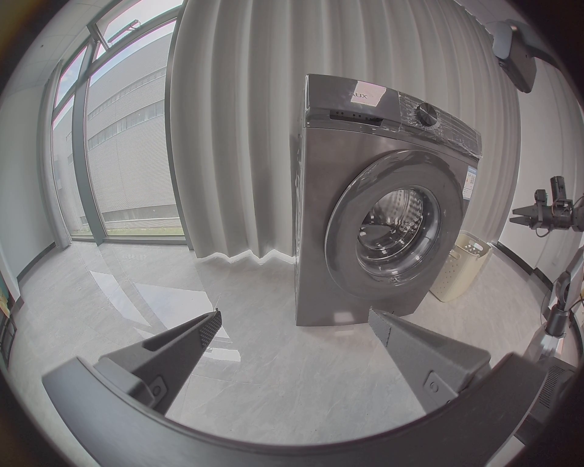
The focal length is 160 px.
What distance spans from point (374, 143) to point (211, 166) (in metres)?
0.788

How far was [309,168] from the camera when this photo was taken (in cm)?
32.5

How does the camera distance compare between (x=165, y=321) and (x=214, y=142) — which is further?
(x=214, y=142)

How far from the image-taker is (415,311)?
0.631 meters

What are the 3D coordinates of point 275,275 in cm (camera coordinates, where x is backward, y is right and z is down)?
(-90.5, -9.6, 25.4)

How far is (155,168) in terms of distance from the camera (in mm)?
923

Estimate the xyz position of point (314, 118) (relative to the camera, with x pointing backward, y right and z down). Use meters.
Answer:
(-0.274, 0.046, -0.232)

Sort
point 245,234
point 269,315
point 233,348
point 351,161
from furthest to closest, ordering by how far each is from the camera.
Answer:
1. point 245,234
2. point 269,315
3. point 233,348
4. point 351,161

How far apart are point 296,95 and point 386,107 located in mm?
565

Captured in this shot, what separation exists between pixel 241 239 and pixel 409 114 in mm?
1023

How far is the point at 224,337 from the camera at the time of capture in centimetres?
54.8

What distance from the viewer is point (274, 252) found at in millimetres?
1076

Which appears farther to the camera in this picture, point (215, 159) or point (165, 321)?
point (215, 159)

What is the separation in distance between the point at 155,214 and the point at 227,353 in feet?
4.281

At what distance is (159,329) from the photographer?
0.519 metres

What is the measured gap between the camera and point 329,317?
0.566 m

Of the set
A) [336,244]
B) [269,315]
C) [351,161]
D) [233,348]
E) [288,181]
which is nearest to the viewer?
[351,161]

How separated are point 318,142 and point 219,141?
667 mm

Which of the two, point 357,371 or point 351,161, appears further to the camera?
point 357,371

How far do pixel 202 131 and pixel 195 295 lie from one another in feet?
2.893

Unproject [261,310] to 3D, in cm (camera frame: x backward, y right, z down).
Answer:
(-68.6, -14.1, 36.7)

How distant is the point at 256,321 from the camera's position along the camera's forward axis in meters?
0.634

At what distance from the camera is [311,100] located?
0.251 m
